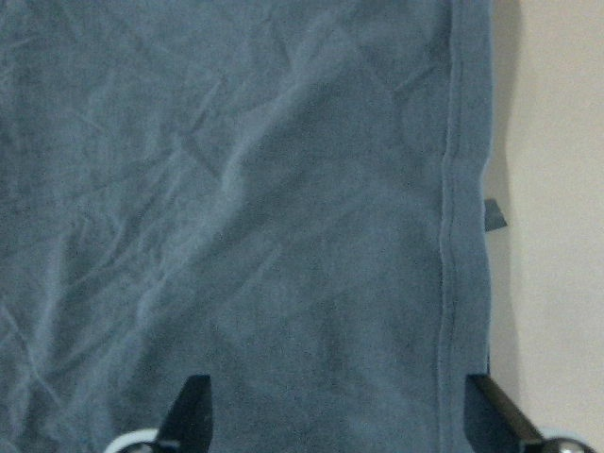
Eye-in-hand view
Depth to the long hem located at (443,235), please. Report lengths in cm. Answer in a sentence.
The estimated depth of the long hem located at (443,235) from the camera is 22.9 centimeters.

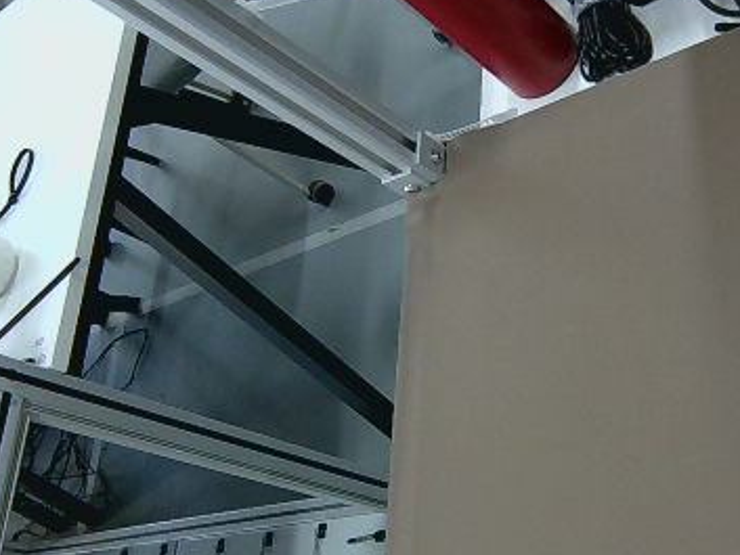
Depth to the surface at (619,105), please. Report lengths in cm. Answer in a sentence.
The estimated depth of the surface at (619,105) from the camera is 62.0 centimeters.

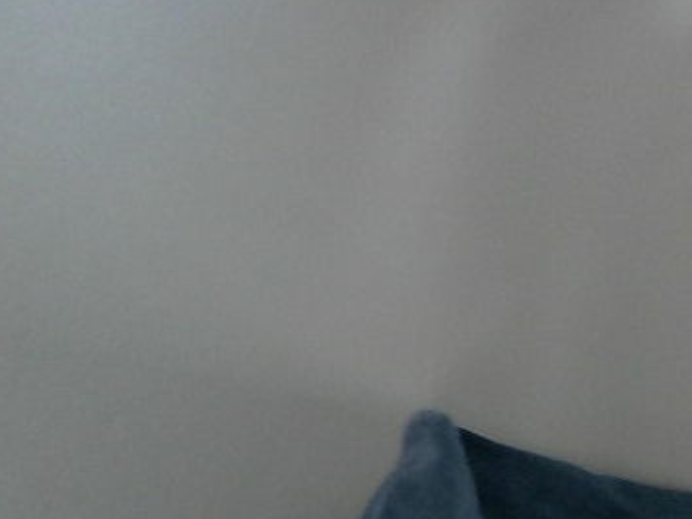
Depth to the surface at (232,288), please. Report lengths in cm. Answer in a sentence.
The estimated depth of the surface at (232,288) from the camera is 23.9 centimeters.

